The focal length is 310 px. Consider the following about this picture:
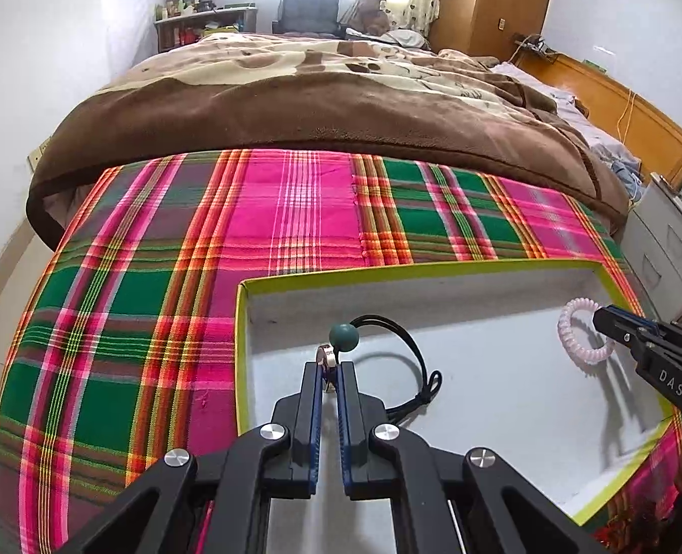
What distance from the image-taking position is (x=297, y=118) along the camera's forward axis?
524 mm

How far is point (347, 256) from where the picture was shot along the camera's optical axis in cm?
20.2

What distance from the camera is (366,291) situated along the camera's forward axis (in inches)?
6.18

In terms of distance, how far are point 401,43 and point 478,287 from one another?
2478mm

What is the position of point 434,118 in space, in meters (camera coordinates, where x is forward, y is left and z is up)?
(0.595, -0.207, 0.348)

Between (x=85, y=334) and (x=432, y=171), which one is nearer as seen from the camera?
(x=85, y=334)

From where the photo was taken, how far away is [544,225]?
0.885 ft

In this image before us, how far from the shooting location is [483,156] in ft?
1.91

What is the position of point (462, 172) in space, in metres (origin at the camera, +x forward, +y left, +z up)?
(0.304, -0.131, 0.114)

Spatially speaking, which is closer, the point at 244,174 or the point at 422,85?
the point at 244,174

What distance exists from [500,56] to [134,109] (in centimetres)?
218.6

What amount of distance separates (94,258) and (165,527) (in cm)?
20.4

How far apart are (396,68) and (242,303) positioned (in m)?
0.99

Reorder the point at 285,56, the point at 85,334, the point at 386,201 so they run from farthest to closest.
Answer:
1. the point at 285,56
2. the point at 386,201
3. the point at 85,334

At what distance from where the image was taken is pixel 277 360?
0.482ft

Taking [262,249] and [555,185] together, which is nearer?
[262,249]

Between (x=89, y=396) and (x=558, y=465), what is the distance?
0.26 metres

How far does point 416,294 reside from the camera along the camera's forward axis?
166 mm

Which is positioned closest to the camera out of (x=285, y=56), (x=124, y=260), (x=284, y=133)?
(x=124, y=260)

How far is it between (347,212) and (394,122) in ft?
1.42

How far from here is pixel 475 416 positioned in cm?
13.7

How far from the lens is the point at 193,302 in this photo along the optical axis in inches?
6.44

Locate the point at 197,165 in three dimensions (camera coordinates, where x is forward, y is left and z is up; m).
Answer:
(0.253, 0.132, 0.105)
